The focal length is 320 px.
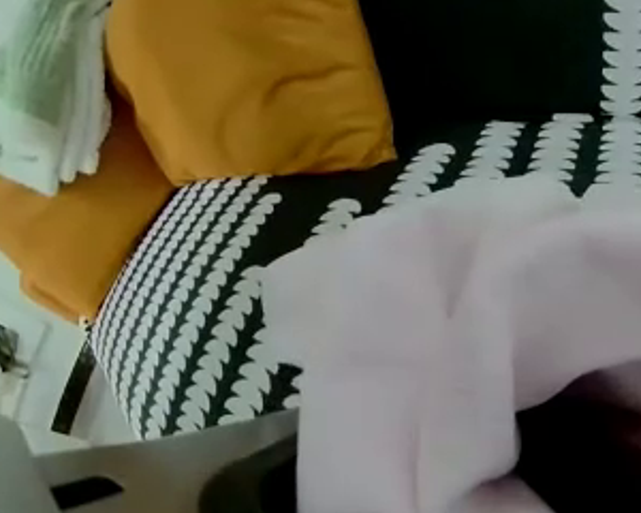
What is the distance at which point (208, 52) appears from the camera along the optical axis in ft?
1.17

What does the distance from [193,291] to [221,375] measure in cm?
14.2

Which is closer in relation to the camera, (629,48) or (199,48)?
(629,48)

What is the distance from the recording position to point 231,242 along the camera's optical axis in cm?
44.5

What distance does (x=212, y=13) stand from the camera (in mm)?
317

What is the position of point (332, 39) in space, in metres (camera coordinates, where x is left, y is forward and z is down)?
(0.002, 0.308, -0.225)

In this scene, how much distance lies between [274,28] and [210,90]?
0.13 metres

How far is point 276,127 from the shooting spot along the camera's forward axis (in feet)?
1.28

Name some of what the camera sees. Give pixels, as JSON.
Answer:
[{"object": "cloth", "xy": [620, 311]}]

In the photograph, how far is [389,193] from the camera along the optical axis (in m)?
0.33

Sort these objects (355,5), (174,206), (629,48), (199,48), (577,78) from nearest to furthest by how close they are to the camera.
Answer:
(629,48) < (577,78) < (355,5) < (199,48) < (174,206)

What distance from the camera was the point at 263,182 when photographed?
0.50 m

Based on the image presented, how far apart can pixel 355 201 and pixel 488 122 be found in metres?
0.18

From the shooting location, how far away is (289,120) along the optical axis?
377mm

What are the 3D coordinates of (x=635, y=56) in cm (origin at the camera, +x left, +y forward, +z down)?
(-26.5, 16.3, -18.6)

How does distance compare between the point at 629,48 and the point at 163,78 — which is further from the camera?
the point at 163,78

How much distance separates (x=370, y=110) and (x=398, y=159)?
0.215ft

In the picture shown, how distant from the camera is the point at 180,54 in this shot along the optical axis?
1.249ft
